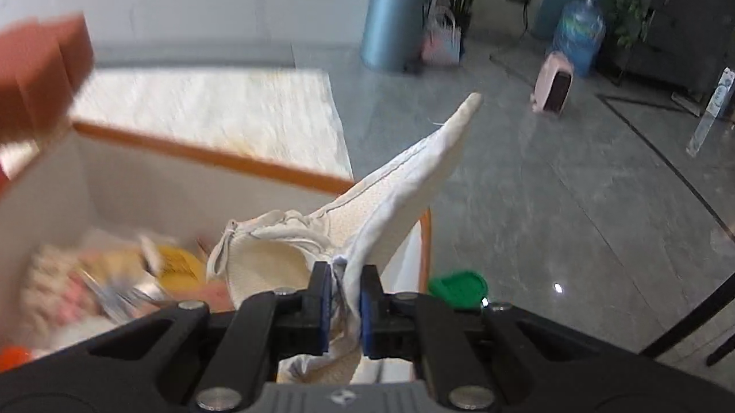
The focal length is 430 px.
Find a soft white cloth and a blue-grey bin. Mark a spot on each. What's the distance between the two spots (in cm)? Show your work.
Soft white cloth: at (265, 253), depth ≈ 15.6 cm
Blue-grey bin: at (399, 4), depth ≈ 153.0 cm
Gap in the image plane ≈ 69.8 cm
Depth gap = 153.0 - 15.6 = 137.4 cm
Straight-line distance = √(gap in the image plane² + depth gap²) = √(69.8² + 137.4²) = 154.1 cm
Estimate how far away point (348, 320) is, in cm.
12.3
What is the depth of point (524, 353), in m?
0.067
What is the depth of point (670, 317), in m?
0.875
